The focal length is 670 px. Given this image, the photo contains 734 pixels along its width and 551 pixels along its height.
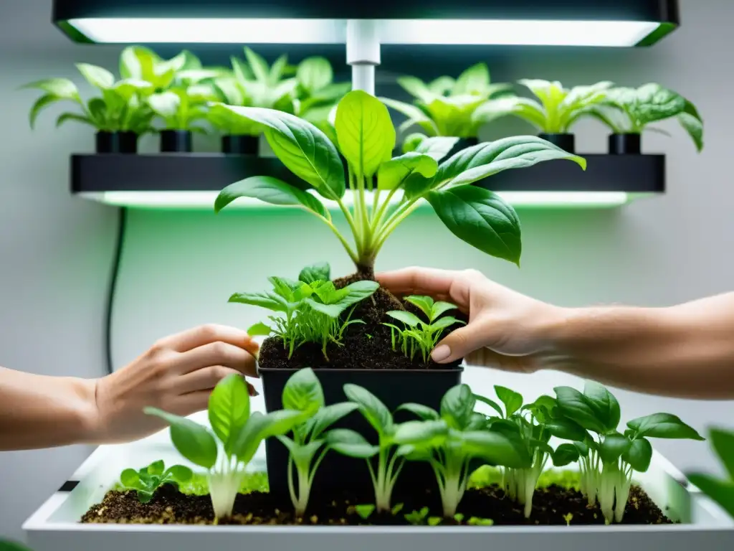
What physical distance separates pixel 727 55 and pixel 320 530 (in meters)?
1.12

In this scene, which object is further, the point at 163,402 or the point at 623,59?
the point at 623,59

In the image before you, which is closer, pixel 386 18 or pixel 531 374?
pixel 386 18

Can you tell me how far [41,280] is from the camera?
1.18 m

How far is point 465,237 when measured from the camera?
1.92 ft

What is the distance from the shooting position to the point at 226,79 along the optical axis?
1017 millimetres

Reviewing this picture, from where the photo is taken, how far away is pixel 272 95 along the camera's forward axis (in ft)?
3.23

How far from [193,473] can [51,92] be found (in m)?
0.64

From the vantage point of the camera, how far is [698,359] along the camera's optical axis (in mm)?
748

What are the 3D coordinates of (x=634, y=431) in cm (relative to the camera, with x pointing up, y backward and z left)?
(-14, -62, -25)

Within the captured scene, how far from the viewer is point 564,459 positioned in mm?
608

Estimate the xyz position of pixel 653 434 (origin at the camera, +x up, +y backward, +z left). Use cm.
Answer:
(-14, -61, -26)

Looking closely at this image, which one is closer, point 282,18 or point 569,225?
point 282,18

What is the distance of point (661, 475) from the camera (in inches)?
26.9

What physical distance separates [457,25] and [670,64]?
58 cm

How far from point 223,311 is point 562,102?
0.67 m

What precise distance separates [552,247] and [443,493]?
28.5 inches

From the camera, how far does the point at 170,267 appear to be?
1.20 m

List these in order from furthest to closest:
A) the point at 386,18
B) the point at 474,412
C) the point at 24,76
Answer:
1. the point at 24,76
2. the point at 386,18
3. the point at 474,412

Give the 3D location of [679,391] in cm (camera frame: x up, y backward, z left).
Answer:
(-13, -78, -36)

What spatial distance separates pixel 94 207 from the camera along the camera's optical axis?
1182mm

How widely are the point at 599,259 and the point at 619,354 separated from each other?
461 mm

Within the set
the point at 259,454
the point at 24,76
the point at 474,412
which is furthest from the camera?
the point at 24,76
